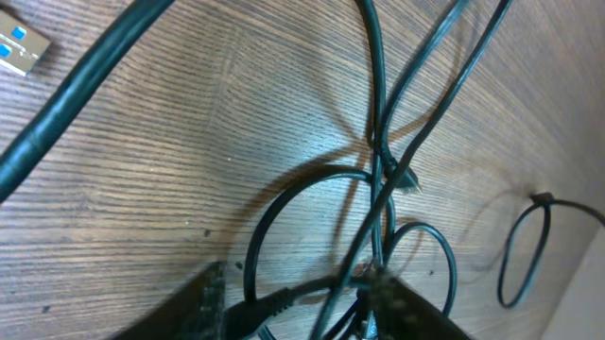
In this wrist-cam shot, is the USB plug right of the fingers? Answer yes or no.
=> no
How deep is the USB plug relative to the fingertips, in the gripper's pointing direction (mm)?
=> 23 millimeters
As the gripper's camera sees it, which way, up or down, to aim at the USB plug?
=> up
